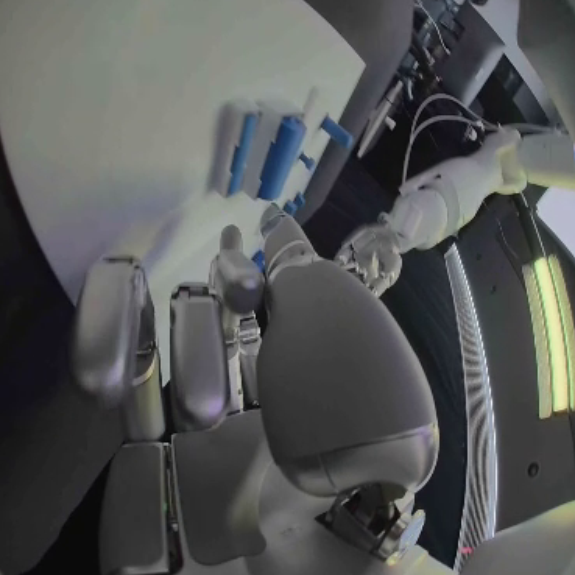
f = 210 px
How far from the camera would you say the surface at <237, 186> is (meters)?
Somewhere near 0.146 m.
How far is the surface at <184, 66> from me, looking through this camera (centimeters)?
It's about 6.4 cm away.
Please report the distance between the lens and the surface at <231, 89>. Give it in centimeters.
That's 9.6 cm.
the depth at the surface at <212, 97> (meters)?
I'd say 0.089 m.
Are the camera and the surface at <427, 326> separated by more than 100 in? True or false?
False.
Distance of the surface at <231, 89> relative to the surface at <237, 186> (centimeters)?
I'd say 5.8 cm.
